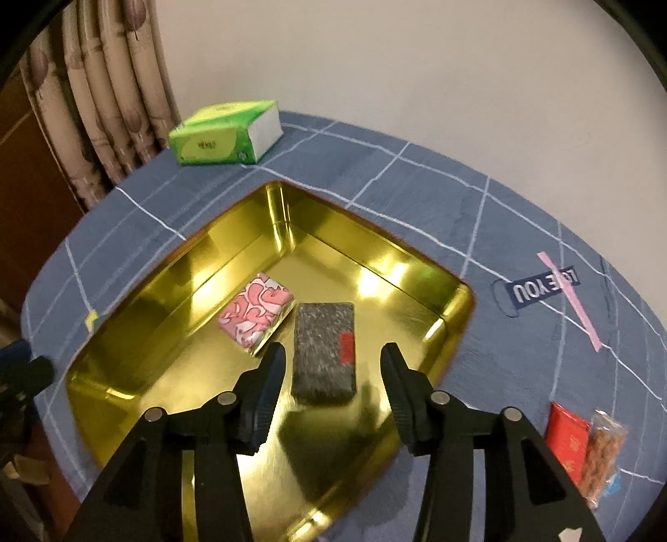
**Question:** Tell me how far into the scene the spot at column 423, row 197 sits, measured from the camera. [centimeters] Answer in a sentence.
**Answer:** I'd estimate 25.7cm.

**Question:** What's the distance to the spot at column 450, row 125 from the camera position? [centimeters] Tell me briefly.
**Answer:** Estimated at 27.5cm.

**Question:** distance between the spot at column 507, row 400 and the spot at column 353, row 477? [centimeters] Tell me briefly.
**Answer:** Approximately 12.4cm.

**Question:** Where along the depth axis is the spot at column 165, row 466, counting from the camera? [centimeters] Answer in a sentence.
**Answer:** The depth is 4.7cm.

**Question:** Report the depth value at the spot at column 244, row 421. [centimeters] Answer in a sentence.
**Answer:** It's 6.8cm away.

